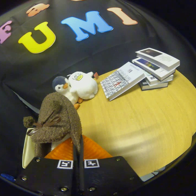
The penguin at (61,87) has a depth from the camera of 460 millimeters.
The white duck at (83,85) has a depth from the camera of 501 millimeters.
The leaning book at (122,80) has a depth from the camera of 471 millimeters.
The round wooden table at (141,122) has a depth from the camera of 337 millimeters.
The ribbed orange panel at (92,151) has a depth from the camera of 91 millimeters.
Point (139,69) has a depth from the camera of 427 millimeters.
